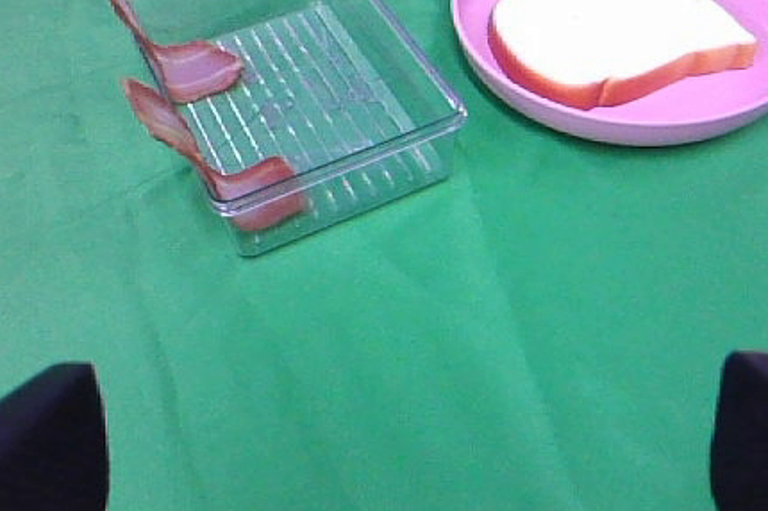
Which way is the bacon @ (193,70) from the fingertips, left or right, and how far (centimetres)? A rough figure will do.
left: 12 cm
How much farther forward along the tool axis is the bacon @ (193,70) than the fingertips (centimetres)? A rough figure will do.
42 cm
